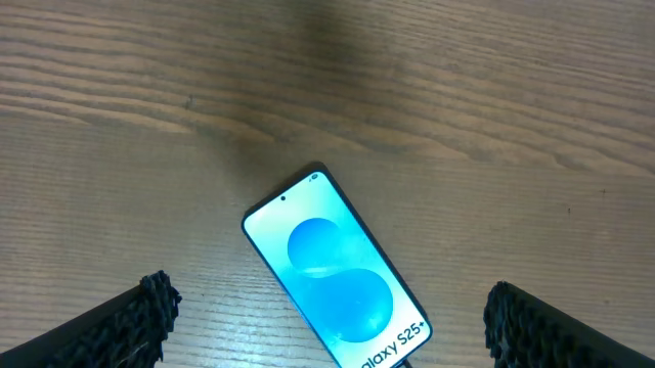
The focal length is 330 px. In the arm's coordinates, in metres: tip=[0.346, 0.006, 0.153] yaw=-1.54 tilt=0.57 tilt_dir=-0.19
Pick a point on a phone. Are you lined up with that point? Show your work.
Phone: at (305, 230)
Where the gripper would land: (300, 249)
Gap right in the image: about 0.003 m
Gap up in the image: about 0.014 m
Image right, in the arm's axes = (cos(yaw), sin(yaw)) = (cos(-1.54), sin(-1.54)) = (0.031, -1.000)
Image up, in the arm's axes = (-sin(yaw), cos(yaw)) = (1.000, 0.031)
Move = gap right * image right + gap up * image up = 0.003 * (0.031, -1.000) + 0.014 * (1.000, 0.031) = (0.014, -0.003) m
Goal = tip + move = (0.346, 0.006) + (0.014, -0.003) = (0.360, 0.003) m
Length of the move = sqrt(0.014^2 + (-0.003)^2) = 0.014 m
Lined up (within 0.02 m)? 0.014 < 0.02, so yes
